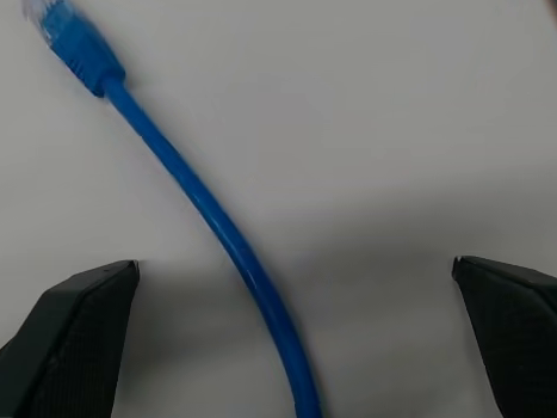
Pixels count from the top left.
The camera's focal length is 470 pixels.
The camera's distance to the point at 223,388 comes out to 9.3 cm.
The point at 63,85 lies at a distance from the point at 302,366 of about 8.5 cm.
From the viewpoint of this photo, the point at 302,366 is 9.0 cm away.
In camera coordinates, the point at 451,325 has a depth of 9.8 cm.
